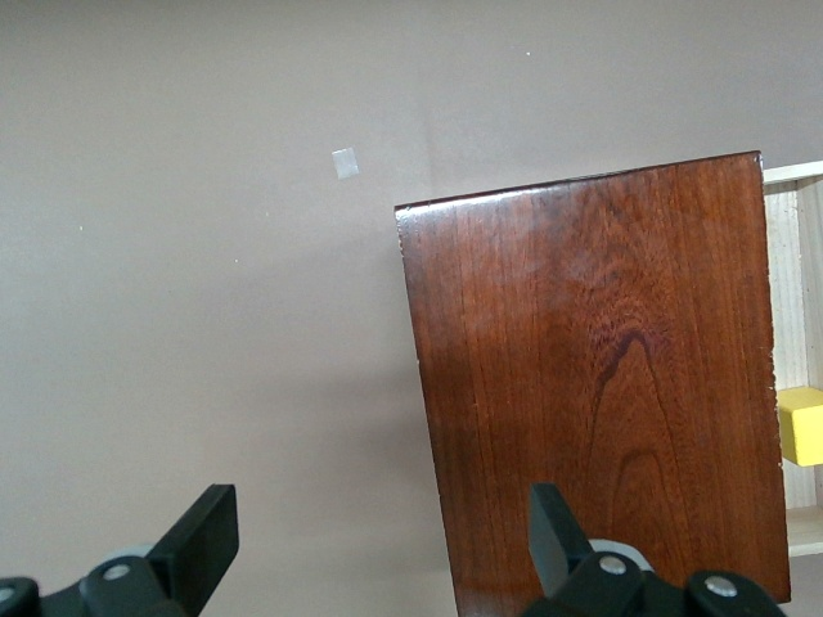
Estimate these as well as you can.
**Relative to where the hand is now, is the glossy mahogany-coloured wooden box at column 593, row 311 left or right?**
Right

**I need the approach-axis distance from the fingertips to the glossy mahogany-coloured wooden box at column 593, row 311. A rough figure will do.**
20 centimetres

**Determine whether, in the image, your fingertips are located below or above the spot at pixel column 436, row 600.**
Above

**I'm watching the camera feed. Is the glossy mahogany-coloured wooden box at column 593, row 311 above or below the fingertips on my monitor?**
Above

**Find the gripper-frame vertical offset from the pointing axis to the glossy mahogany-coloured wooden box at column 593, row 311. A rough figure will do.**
5 centimetres up

